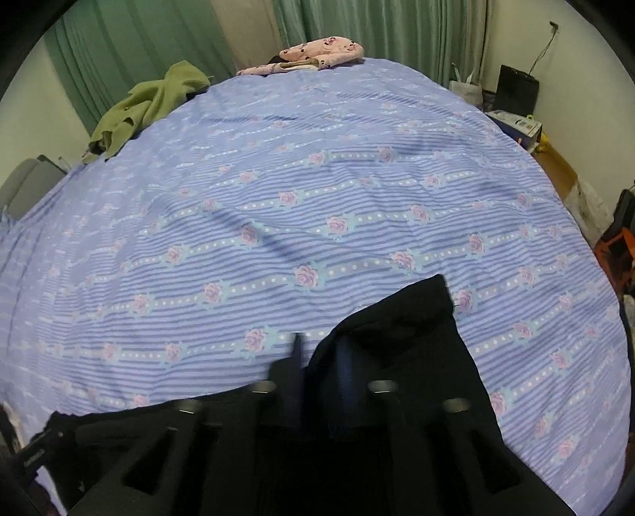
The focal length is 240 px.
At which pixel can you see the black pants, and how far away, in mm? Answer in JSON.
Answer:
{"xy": [401, 330], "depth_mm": 159}

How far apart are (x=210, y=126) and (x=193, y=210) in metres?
0.279

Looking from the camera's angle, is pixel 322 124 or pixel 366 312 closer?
pixel 366 312

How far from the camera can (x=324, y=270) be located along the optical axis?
7.85 inches

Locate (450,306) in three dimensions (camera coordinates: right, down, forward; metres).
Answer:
(0.101, 0.026, 0.171)

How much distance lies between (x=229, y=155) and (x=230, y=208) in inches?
5.18

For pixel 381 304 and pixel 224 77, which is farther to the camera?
pixel 224 77

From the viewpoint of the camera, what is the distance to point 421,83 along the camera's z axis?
1.521 feet

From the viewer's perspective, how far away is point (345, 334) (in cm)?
15.7

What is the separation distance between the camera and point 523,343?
0.494ft

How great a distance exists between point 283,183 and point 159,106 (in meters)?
0.733

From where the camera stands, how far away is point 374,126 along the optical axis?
31.9 cm

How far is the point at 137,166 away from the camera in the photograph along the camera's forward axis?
37.3cm

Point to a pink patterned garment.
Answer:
(322, 52)

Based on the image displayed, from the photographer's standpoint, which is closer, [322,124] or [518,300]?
[518,300]

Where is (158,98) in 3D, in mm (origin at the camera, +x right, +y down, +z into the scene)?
(-549, -590, 527)

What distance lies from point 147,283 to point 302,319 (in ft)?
0.566

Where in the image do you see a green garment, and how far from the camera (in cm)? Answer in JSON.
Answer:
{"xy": [147, 103], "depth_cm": 52.6}

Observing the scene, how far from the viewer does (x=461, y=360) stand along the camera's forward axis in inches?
5.84

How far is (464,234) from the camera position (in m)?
0.210
